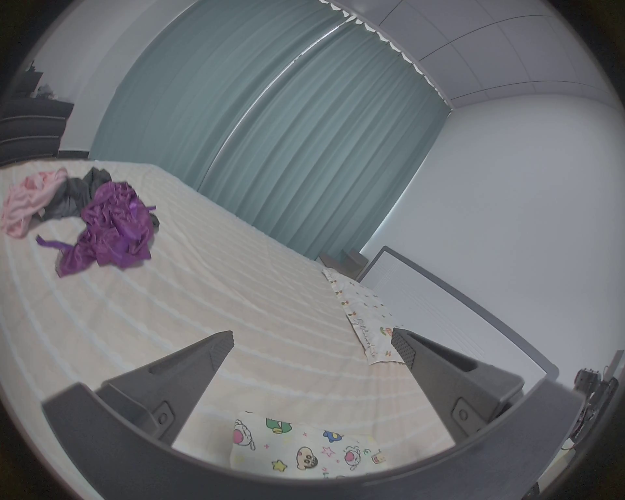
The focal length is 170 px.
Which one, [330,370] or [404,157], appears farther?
[404,157]

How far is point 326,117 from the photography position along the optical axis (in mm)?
1247

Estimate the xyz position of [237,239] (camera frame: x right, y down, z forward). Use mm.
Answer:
(-380, -54, 825)

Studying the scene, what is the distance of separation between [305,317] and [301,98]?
165.4 cm

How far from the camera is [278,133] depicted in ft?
4.013

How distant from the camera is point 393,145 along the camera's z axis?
1436 mm

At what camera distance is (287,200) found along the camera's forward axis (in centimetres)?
142.4

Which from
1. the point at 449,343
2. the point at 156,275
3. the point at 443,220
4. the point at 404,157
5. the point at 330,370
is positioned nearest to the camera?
the point at 156,275

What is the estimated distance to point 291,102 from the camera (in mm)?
1153

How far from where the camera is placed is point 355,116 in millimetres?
1289

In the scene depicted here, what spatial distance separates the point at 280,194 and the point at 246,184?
29.9cm

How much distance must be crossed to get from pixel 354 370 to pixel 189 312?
0.505 meters

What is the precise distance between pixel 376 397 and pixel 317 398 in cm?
22.7

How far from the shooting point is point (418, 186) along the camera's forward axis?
4.780 feet

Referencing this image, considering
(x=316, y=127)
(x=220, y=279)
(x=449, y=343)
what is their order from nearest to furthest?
(x=220, y=279) < (x=449, y=343) < (x=316, y=127)

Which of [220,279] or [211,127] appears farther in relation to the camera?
[211,127]

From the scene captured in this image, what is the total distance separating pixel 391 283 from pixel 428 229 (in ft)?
1.664

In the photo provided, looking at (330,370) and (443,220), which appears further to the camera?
(443,220)

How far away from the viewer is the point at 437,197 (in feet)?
3.861

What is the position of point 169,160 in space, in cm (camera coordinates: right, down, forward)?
(-123.8, -77.9, 109.1)

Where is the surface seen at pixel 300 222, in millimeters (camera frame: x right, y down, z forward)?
(-95, -248, 1515)

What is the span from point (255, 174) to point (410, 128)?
1666 millimetres

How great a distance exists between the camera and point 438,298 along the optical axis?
809mm
